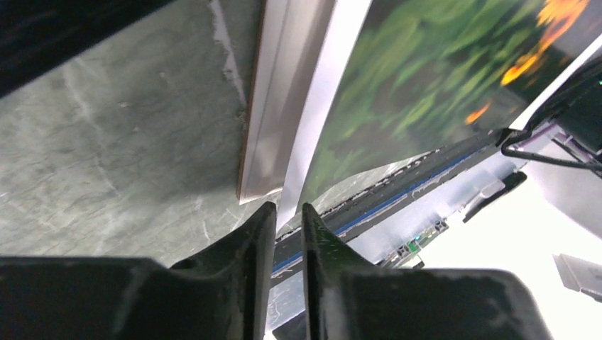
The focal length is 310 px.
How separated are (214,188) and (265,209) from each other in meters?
0.026

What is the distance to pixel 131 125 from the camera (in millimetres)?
88

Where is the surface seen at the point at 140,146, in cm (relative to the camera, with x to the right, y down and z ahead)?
(-5.0, -0.8, 9.6)

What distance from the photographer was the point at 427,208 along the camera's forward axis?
1.562 feet

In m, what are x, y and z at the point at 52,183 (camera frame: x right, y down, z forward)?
(-0.073, 0.004, 0.090)

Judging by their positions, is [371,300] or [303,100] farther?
[303,100]

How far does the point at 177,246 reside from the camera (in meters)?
0.160

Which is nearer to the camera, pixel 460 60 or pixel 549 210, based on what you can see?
pixel 460 60

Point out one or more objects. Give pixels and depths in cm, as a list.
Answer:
- white sheet [319,106]: 12.1 cm
- brown-edged board [266,120]: 11.3 cm

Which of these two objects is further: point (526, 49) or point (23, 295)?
point (526, 49)

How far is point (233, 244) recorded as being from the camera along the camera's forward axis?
91 mm

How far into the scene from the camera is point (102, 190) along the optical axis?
102 mm

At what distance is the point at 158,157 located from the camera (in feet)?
0.339

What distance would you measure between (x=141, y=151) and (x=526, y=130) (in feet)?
1.326

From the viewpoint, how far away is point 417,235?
74.6cm

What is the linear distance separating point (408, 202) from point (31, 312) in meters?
0.347

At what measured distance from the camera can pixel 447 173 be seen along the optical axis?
0.338 metres

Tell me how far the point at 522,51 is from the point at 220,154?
0.628ft
